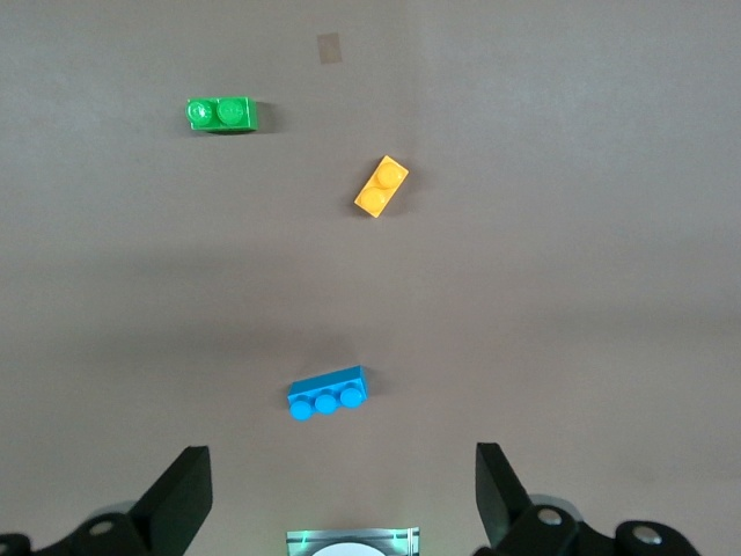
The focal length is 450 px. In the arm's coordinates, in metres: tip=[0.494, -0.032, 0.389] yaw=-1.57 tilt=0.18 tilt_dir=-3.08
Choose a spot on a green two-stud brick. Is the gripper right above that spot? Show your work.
Green two-stud brick: at (222, 112)
Spot straight below the gripper: (361, 247)
Gap right in the picture ≈ -0.137 m
Gap up in the picture ≈ 0.153 m
Picture right, in the arm's axes = (cos(yaw), sin(yaw)) = (cos(-1.57), sin(-1.57)) = (0.001, -1.000)
Picture up, in the arm's axes = (-sin(yaw), cos(yaw)) = (1.000, 0.001)
Move = gap right * picture right + gap up * picture up = -0.137 * (0.001, -1.000) + 0.153 * (1.000, 0.001) = (0.153, 0.137) m
Goal = tip + move = (0.494, -0.032) + (0.153, 0.137) = (0.647, 0.105) m
Distance to move = sqrt(0.153^2 + 0.137^2) = 0.205 m
Lined up (within 0.02 m)? 0.205 >= 0.02, so no
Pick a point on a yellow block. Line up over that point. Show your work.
Yellow block: at (389, 174)
Spot straight below the gripper: (361, 247)
Gap right in the picture ≈ 0.033 m
Gap up in the picture ≈ 0.087 m
Picture right, in the arm's axes = (cos(yaw), sin(yaw)) = (cos(-1.57), sin(-1.57)) = (0.001, -1.000)
Picture up, in the arm's axes = (-sin(yaw), cos(yaw)) = (1.000, 0.001)
Move = gap right * picture right + gap up * picture up = 0.033 * (0.001, -1.000) + 0.087 * (1.000, 0.001) = (0.087, -0.033) m
Goal = tip + move = (0.494, -0.032) + (0.087, -0.033) = (0.581, -0.065) m
Distance to move = sqrt(0.087^2 + (-0.033)^2) = 0.093 m
Lined up to begin with (within 0.02 m)? 0.093 >= 0.02, so no
